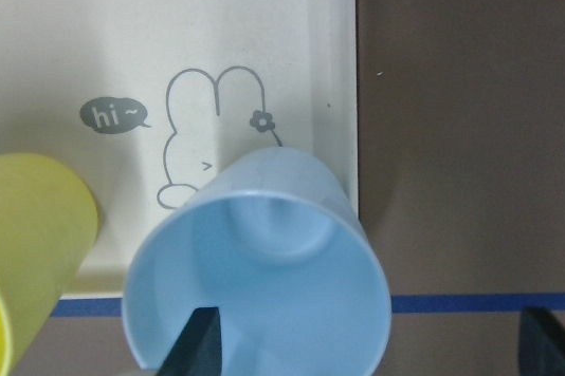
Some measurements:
To line the gripper up with the cream tray seen at (x=260, y=1), it needs to move 4.4 centimetres to the left.
Along the tool axis, the pale blue cup seen at (x=260, y=287) sits beyond the tool tip by 4.2 centimetres.
The fingertips would come level with the yellow cup seen at (x=37, y=233) after a forward move of 0.7 centimetres.
